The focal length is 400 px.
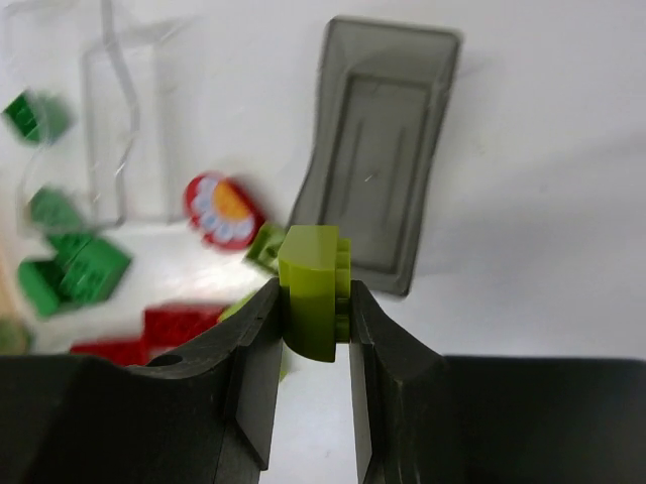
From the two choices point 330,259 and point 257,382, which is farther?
point 330,259

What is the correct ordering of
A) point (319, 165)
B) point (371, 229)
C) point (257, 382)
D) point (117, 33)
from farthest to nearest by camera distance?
point (117, 33) → point (371, 229) → point (319, 165) → point (257, 382)

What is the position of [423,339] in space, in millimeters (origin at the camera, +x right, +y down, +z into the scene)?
(68, 75, 294)

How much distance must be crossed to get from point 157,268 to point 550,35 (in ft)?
1.138

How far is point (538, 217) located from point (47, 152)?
401 millimetres

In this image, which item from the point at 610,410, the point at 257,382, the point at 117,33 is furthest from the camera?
the point at 117,33

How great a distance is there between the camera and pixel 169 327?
300 mm

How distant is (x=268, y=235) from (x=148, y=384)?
25.1cm

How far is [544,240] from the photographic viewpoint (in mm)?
282

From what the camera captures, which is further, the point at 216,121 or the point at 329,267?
the point at 216,121

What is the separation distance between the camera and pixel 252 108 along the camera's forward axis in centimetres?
31.2

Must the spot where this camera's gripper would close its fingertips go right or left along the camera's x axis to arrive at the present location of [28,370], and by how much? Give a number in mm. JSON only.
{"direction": "left", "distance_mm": 20}

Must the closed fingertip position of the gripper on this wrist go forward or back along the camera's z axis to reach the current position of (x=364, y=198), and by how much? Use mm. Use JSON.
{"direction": "forward", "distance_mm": 150}

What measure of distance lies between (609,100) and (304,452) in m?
0.343

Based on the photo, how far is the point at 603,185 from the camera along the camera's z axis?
0.276m

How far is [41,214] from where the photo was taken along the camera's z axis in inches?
12.96

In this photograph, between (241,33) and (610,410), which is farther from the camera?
(241,33)

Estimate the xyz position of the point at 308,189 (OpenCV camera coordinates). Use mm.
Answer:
(-17, -36, 288)

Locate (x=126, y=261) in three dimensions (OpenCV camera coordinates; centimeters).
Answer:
(-16.8, 1.9, 32.2)

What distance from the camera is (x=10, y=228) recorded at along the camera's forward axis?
0.343m

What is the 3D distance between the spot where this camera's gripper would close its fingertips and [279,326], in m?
0.031

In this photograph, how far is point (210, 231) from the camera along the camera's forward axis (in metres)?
0.284

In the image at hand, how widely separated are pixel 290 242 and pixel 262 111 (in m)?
0.199

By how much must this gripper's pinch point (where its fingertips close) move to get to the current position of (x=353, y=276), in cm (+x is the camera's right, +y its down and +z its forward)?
(2.2, 1.0, 15.2)

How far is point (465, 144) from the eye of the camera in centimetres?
28.9

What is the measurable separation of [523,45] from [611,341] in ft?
0.721

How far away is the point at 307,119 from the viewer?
0.306m
